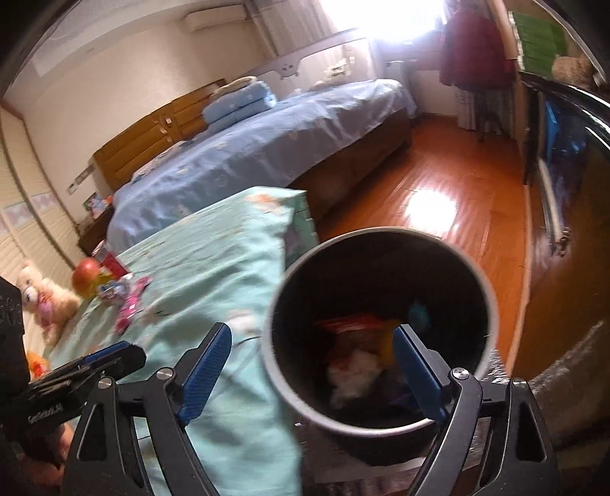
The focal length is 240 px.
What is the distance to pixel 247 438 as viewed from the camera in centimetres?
11.9

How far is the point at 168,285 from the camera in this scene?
0.880 feet

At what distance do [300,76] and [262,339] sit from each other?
7.387ft

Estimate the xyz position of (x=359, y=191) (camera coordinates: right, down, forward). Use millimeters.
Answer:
(258, -364, 1164)

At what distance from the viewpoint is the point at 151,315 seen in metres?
0.230

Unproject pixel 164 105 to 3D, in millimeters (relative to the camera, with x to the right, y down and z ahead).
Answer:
(-1586, -1700, 1756)

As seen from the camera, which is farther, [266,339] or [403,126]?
[403,126]

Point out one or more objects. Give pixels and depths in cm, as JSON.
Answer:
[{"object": "bin", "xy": [492, 305], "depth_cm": 14.2}]

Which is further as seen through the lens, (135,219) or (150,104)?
(150,104)

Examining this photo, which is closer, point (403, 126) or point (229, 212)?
point (229, 212)

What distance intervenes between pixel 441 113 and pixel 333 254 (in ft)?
7.894

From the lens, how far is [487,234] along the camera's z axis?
72.9cm

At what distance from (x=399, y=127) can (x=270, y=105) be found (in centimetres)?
95.4

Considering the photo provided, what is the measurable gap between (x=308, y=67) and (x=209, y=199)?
1785 millimetres

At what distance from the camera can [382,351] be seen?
0.830 feet

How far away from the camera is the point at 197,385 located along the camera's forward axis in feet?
0.239

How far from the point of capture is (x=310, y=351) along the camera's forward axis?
249 millimetres

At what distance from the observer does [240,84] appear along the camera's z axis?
1.321 meters
